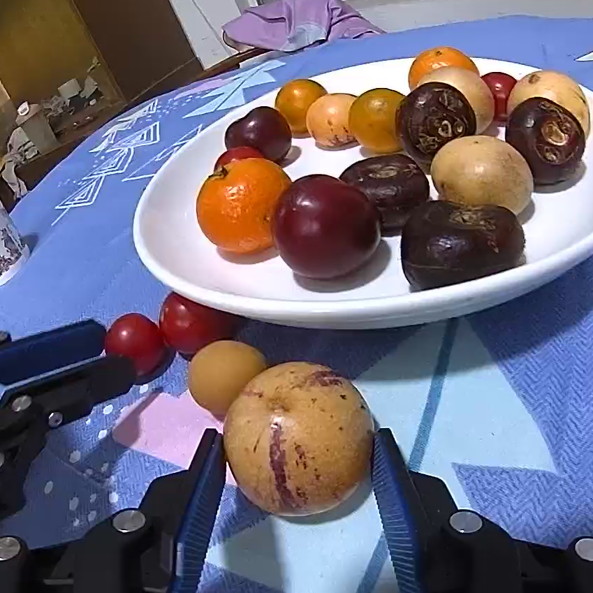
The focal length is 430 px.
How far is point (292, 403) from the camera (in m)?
0.110
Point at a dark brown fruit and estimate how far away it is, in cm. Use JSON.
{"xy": [450, 244], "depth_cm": 12.6}
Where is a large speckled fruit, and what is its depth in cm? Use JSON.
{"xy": [298, 430], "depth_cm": 10.6}
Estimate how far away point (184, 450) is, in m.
0.153
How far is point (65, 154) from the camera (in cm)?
105.0
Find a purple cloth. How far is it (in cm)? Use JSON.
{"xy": [290, 24], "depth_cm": 87.8}
